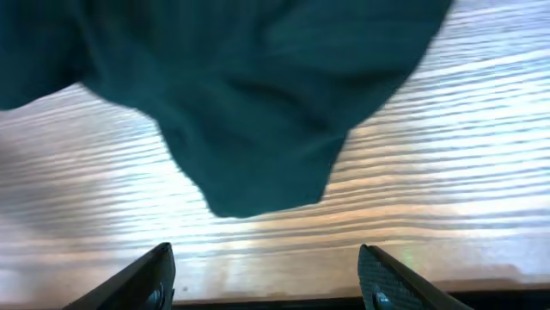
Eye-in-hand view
Which lies at a shorter distance from the camera: the surface at column 531, row 236 or the surface at column 196, row 120? -> Of the surface at column 531, row 236 and the surface at column 196, row 120, the one in front from the camera's view is the surface at column 196, row 120.
The surface at column 431, row 266 vs the surface at column 210, row 85: how much deeper into the scene is the first? -> The distance from the camera to the surface at column 431, row 266 exceeds that to the surface at column 210, row 85 by 8.6 cm.
Report the point-to-point distance between the surface at column 431, row 266 and the dark teal cloth near column 257, row 112. -> In the real scene, the surface at column 431, row 266 and the dark teal cloth near column 257, row 112 are separated by 21.3 cm, point to point.
